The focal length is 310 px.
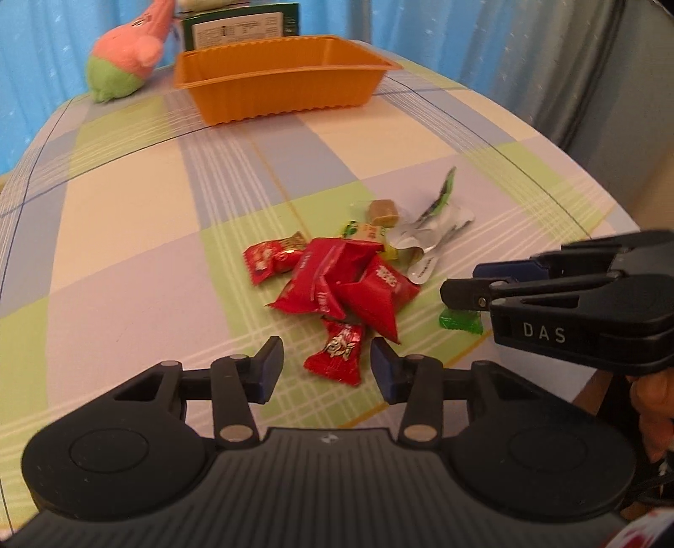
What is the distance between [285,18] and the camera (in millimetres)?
406

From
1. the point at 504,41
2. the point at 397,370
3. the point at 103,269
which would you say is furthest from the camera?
the point at 504,41

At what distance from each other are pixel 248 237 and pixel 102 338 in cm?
13.0

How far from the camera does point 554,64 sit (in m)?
0.725

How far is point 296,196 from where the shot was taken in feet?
0.849

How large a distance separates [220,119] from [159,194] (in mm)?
125

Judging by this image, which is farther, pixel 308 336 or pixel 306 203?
pixel 306 203

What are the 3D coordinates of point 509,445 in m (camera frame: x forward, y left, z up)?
(0.050, -0.038, -0.037)

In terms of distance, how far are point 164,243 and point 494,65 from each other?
46.68 inches

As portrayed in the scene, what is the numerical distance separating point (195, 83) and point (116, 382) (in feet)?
0.894

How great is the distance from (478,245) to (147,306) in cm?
25.4

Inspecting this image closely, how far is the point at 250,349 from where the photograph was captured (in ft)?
0.571

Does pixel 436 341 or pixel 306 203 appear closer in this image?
pixel 436 341

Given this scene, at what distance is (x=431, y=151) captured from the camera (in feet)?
1.067

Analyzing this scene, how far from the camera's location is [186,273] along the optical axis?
0.666ft

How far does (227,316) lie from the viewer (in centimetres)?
18.6

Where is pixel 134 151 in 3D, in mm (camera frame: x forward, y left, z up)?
(300, 228, 134)

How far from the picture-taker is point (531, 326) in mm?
100

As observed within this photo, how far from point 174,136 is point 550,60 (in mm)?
1200

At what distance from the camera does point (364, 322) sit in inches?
6.77

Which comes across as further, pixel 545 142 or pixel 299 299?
pixel 545 142

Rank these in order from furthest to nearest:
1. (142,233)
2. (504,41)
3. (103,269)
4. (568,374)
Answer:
1. (504,41)
2. (142,233)
3. (103,269)
4. (568,374)

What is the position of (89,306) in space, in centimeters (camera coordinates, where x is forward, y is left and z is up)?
(17.7, 17.2, -2.9)
